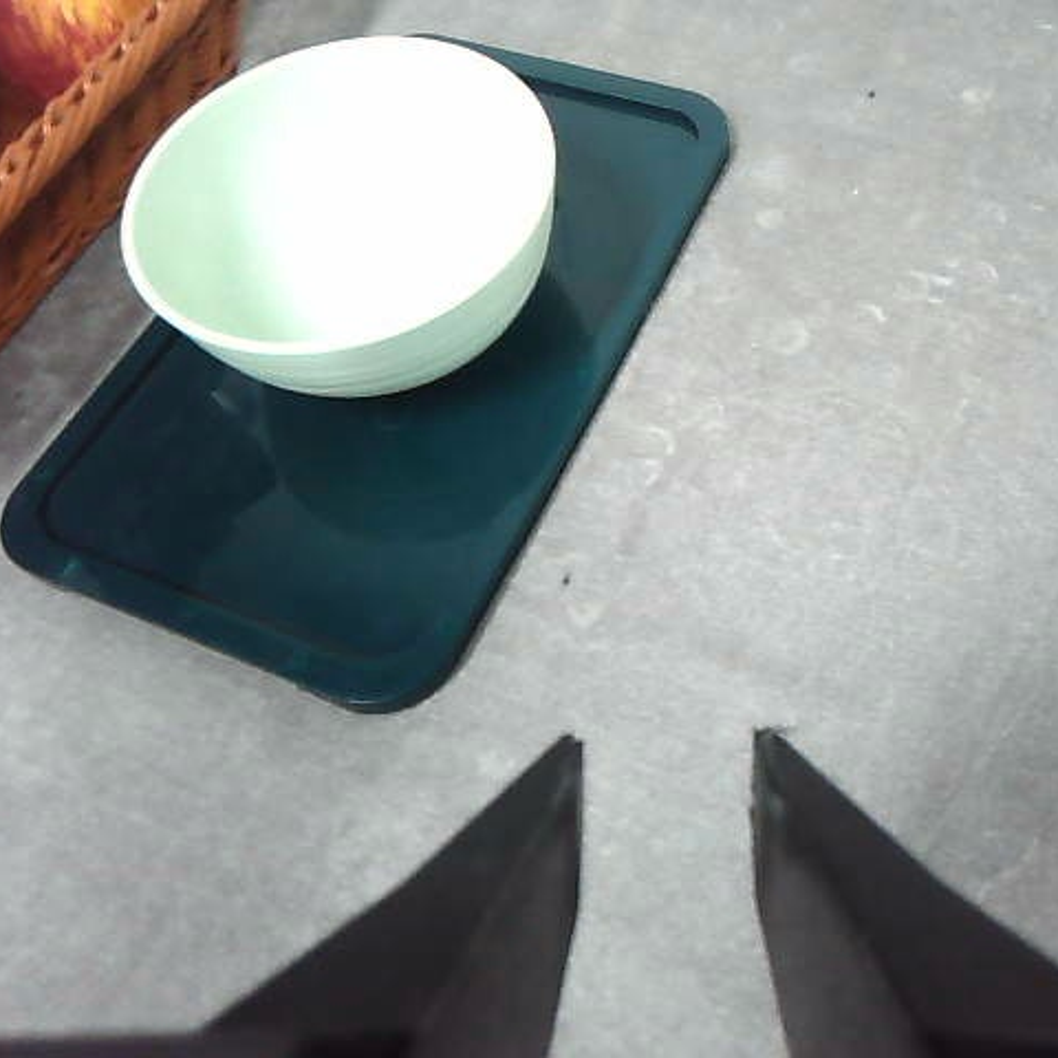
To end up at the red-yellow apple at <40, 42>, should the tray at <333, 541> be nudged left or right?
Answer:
left
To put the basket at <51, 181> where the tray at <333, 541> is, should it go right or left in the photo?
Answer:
right
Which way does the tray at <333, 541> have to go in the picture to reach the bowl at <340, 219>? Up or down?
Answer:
up
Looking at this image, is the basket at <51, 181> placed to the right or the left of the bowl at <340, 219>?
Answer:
left
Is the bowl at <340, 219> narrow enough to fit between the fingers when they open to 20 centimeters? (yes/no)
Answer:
yes
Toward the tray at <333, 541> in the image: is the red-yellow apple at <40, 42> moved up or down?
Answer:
down
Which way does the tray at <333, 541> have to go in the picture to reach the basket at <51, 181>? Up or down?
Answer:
up
